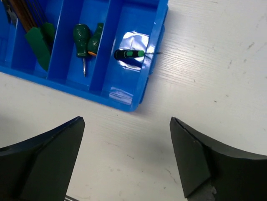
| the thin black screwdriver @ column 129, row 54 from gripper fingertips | 0.134 metres |
